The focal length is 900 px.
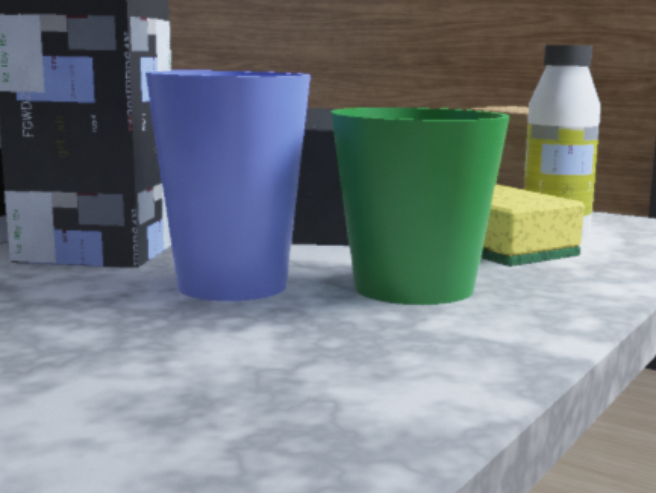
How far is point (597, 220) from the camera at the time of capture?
2.127 ft

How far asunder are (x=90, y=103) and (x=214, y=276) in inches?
4.87

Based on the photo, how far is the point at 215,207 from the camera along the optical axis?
0.418m

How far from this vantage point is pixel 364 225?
426 mm

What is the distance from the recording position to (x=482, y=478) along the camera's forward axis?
0.870 ft

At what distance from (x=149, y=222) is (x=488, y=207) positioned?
19.4 centimetres

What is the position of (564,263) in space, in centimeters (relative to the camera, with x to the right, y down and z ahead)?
(13.8, 1.0, 51.6)

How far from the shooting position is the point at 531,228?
507mm

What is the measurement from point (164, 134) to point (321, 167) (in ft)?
0.473

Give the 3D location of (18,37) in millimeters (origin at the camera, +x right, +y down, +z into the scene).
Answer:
(-159, -108, 477)

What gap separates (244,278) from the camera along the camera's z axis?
1.412 feet

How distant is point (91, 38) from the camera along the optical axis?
0.471 m

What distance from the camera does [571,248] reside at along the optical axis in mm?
529

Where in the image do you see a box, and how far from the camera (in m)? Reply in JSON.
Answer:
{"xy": [79, 78], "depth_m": 0.477}

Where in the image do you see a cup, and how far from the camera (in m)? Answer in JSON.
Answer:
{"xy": [229, 176], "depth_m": 0.413}

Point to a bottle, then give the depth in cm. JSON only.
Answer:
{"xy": [564, 129], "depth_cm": 56.4}
